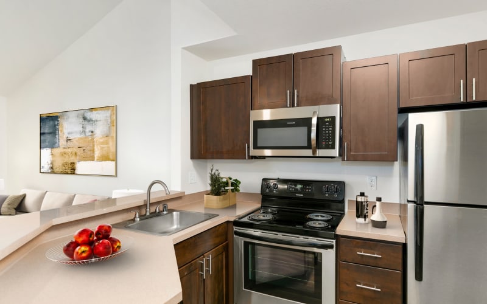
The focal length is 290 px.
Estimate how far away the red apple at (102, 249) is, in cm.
123.0
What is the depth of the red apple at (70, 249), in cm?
122.7
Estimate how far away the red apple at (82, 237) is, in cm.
124.3
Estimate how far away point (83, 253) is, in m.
1.21
